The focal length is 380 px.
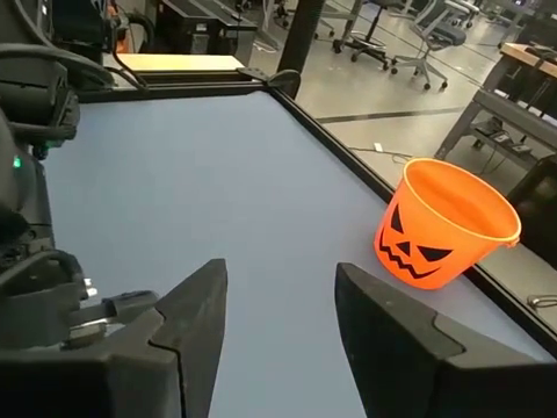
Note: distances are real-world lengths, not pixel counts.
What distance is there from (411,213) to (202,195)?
0.27 m

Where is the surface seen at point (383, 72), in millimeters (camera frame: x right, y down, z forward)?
(1115, -1463, 4112)

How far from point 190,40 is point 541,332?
2190 mm

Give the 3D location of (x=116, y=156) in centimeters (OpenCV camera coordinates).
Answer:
(-22.7, -7.4, 50.6)

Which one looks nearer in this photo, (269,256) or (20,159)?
(20,159)

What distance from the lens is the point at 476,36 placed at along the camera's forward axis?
15.086 feet

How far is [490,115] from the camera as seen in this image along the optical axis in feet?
9.39

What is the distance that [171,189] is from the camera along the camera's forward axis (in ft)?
1.62

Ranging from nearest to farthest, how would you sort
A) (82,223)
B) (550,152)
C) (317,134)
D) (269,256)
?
(82,223) → (269,256) → (317,134) → (550,152)

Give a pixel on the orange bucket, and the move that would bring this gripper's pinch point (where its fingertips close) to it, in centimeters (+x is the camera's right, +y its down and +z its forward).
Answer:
(445,226), offset (18.1, 0.1, 31.9)

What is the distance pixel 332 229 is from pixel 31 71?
40.4cm

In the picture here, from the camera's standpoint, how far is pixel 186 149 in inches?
22.32

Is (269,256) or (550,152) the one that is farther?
(550,152)

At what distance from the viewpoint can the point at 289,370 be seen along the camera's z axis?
0.36 meters

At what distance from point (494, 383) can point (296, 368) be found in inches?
13.46

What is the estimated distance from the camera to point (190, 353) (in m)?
0.06

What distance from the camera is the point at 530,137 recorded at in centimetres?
249.3

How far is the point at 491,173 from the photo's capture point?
9.444 feet
